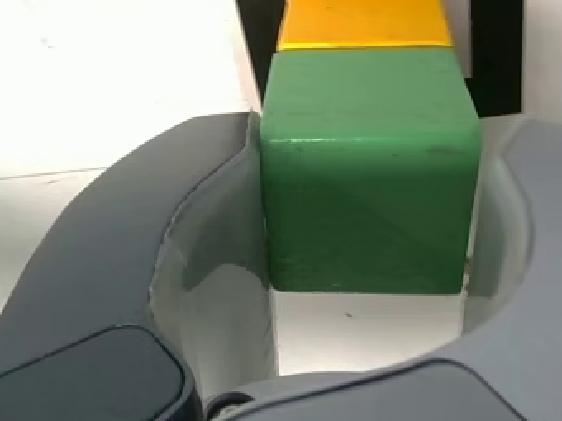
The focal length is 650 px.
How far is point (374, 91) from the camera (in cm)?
12.2
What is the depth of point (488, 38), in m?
0.226
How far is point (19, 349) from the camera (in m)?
0.075
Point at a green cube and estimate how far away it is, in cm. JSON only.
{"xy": [367, 129], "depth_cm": 11.2}
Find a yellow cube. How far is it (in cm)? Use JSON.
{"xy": [349, 14], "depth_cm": 15.6}
